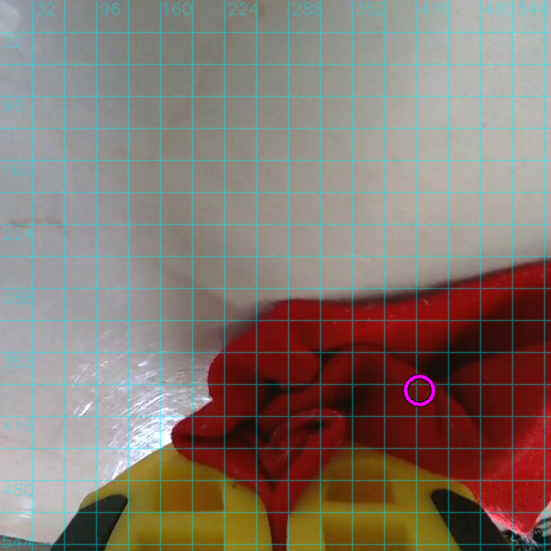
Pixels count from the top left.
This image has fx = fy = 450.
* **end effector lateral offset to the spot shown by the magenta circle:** Right 2.3 cm
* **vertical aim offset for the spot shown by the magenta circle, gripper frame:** Up 2.2 cm
